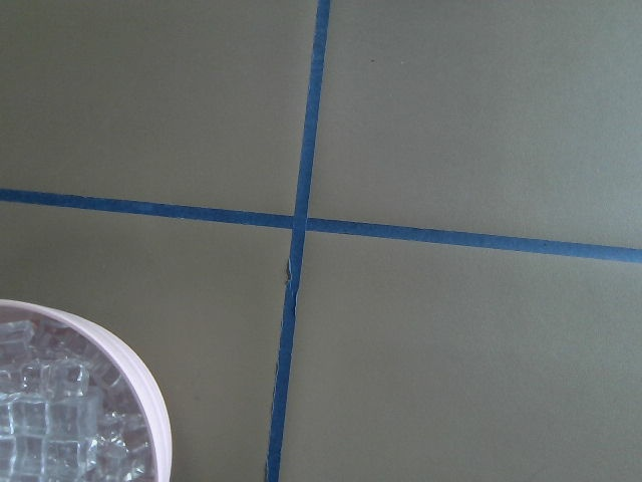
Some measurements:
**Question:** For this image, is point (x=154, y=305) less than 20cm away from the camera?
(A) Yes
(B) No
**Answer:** (B) No

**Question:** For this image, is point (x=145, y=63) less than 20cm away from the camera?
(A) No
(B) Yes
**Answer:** (A) No

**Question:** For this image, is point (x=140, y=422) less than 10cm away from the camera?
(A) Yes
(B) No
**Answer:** (B) No

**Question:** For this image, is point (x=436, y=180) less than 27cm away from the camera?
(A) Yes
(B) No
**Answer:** (B) No

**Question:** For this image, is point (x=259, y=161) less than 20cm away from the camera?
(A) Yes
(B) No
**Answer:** (B) No

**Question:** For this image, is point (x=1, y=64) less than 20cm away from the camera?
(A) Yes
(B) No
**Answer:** (B) No

